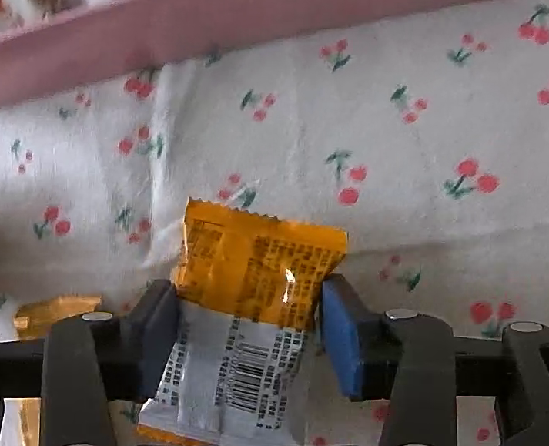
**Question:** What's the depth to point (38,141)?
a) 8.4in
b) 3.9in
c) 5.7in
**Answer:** a

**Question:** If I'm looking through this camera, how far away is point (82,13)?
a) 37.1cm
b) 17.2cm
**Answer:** b

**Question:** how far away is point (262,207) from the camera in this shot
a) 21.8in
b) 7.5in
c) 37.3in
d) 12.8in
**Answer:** b

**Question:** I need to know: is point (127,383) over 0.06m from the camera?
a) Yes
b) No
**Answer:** a

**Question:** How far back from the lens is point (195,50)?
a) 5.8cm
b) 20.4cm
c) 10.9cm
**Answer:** b

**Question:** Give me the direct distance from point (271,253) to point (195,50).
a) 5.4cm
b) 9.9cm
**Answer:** b

